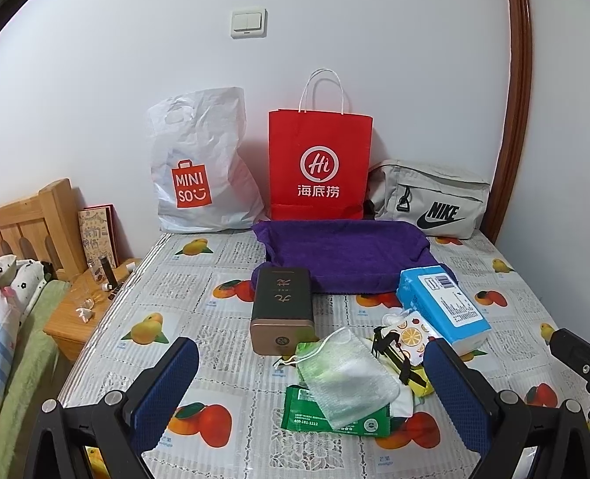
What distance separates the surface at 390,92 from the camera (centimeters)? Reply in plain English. Seen from the camera, the surface at 390,92 lies at a depth of 61.4 centimeters.
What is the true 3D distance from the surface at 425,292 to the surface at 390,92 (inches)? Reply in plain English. The distance separating the surface at 425,292 and the surface at 390,92 is roughly 21.3 inches.
